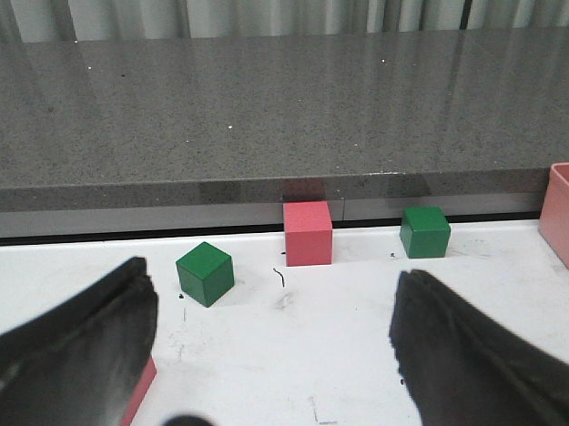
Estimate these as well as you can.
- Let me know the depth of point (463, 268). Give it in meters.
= 0.576
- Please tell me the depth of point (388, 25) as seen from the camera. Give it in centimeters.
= 110.5
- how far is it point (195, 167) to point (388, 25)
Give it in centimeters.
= 74.8
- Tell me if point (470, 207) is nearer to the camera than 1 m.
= yes
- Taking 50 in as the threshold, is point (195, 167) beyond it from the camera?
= no
